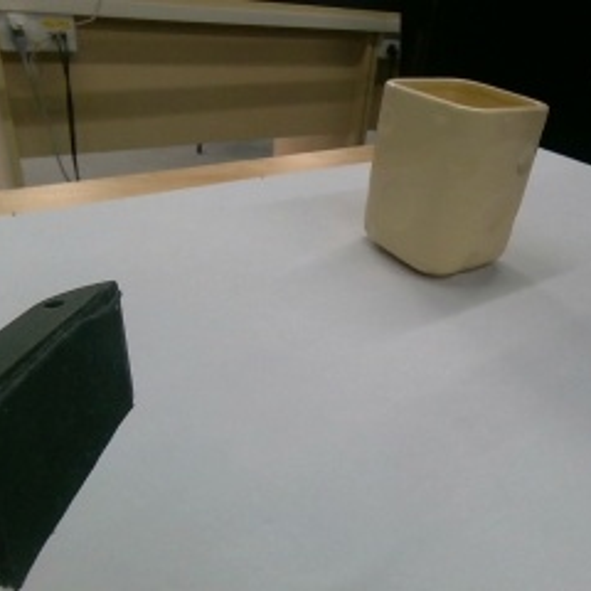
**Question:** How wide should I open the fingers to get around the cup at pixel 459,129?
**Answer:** 0.097 meters.

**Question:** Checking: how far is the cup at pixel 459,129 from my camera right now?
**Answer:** 0.298 meters.

